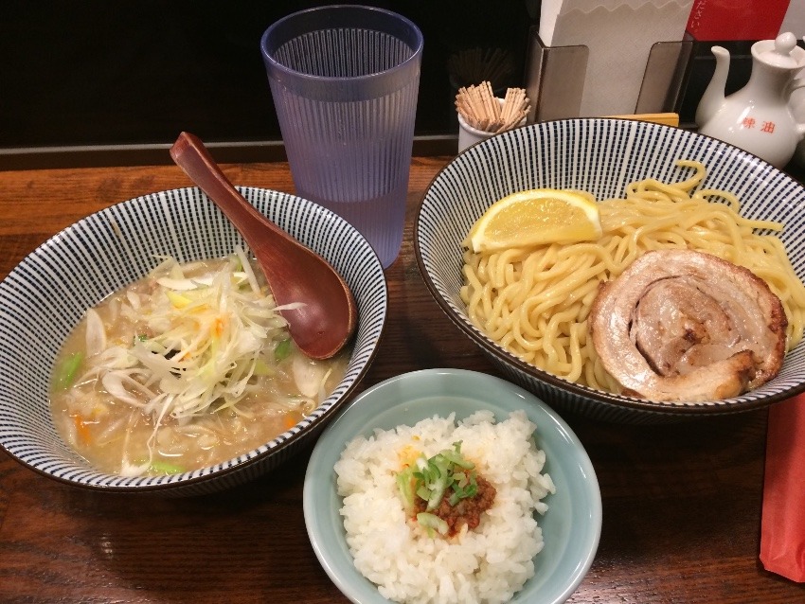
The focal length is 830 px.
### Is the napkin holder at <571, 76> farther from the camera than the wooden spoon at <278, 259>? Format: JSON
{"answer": true}

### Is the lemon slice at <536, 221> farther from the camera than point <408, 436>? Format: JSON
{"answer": true}

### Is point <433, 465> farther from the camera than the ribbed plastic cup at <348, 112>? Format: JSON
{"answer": false}

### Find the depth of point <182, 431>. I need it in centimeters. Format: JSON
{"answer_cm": 37.0}

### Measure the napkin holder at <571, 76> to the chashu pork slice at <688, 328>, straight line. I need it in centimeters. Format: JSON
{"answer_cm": 19.0}

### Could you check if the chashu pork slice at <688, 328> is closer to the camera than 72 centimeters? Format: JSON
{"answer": true}

